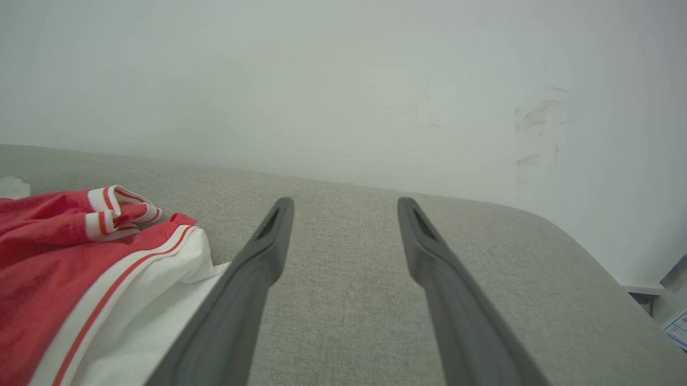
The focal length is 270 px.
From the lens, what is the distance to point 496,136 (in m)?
0.512

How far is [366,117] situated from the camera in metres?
0.524

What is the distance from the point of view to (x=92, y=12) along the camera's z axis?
0.478 metres

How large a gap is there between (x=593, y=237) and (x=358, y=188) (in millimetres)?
620

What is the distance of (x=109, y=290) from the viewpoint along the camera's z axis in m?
0.158

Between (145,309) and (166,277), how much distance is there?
0.033m

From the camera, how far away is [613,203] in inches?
21.67

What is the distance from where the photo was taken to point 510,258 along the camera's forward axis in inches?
11.57

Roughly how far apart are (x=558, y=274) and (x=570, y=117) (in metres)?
0.357

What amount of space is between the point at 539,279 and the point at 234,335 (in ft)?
1.050

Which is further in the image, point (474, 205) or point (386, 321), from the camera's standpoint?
point (474, 205)

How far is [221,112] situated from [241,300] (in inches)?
22.39

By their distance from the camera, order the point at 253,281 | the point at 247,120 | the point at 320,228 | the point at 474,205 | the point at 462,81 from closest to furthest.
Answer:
the point at 253,281, the point at 320,228, the point at 474,205, the point at 462,81, the point at 247,120

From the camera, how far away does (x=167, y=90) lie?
0.538m

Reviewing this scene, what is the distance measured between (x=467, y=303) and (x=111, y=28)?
73.7 centimetres

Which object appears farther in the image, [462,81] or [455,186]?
[455,186]

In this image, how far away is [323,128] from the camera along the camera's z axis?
0.544 meters

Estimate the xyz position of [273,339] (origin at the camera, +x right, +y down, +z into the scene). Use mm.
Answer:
(-50, 106, 184)

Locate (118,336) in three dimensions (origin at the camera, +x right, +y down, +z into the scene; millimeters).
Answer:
(-153, 100, 170)

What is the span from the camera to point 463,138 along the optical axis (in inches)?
20.57

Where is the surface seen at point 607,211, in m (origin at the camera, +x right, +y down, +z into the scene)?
(0.597, 0.046, 0.562)

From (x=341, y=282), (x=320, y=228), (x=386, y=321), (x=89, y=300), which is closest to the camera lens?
(x=89, y=300)

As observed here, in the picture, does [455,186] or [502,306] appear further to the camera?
[455,186]
